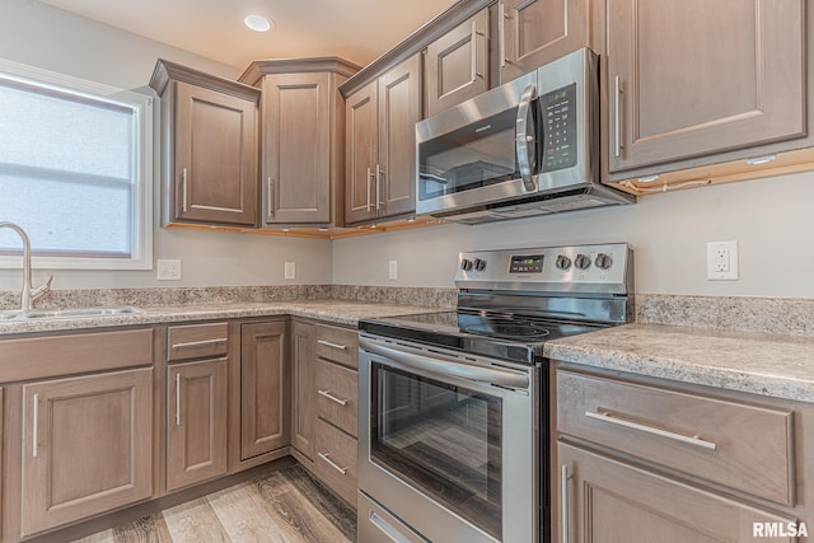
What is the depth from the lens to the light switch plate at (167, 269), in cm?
234.6
